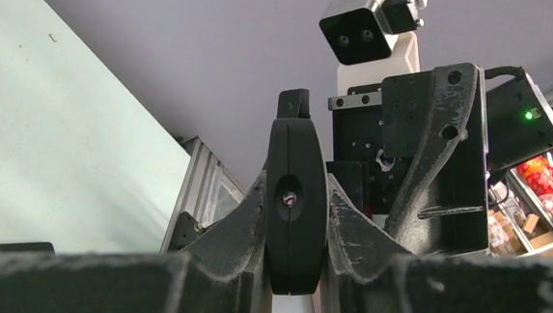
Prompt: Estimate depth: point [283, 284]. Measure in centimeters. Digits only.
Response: 9.4

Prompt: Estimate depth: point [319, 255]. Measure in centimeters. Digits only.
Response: 9.1

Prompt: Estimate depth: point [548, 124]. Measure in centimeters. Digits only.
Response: 25.6

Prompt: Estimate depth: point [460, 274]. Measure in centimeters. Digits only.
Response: 3.4

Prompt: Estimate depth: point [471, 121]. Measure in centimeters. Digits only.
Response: 21.0

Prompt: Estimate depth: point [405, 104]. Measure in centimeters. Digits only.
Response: 24.1

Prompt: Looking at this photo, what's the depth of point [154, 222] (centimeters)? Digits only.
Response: 66.3

